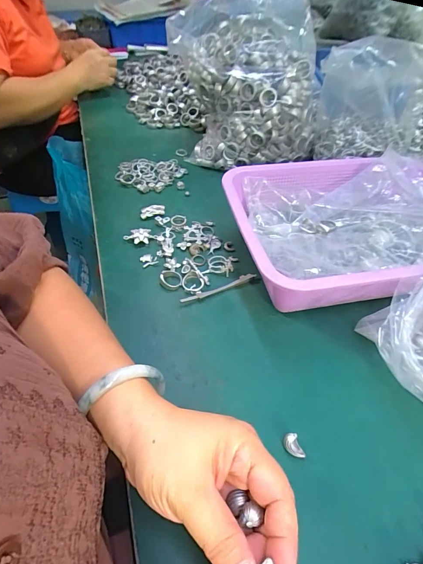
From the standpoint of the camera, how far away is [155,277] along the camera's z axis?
397 millimetres

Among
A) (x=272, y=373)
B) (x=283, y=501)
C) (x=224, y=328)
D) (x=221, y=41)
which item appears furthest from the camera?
(x=221, y=41)

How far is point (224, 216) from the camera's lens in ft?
1.58

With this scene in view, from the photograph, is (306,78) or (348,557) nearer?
(348,557)

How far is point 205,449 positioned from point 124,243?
0.31 m

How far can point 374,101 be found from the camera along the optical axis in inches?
21.42

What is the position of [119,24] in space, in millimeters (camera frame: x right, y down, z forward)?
(-292, -819, 1010)

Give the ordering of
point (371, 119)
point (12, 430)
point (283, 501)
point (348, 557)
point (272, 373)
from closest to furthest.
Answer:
point (12, 430) → point (283, 501) → point (348, 557) → point (272, 373) → point (371, 119)

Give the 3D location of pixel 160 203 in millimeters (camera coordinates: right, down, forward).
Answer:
(-79, -122, 494)

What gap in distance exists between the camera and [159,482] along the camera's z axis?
0.565ft

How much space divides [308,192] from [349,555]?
401 millimetres

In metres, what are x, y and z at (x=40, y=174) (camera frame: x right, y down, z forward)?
(-0.436, -0.274, 0.810)

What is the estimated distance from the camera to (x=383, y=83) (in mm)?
512

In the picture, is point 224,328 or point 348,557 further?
point 224,328

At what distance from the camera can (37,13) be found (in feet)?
2.44

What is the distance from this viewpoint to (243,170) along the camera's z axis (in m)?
0.43

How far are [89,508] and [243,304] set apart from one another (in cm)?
25.0

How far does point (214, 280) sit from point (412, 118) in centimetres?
71.0

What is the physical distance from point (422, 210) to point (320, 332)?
0.19m

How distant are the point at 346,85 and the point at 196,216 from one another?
1.028 ft

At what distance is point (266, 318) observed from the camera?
363mm

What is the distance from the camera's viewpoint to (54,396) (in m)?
0.19

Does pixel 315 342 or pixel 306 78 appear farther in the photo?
pixel 306 78
